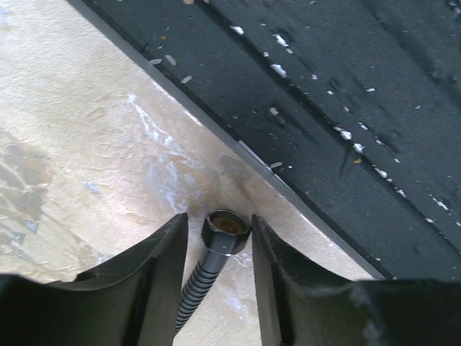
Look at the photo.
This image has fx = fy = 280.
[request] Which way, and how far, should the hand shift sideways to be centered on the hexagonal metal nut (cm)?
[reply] right 0.4
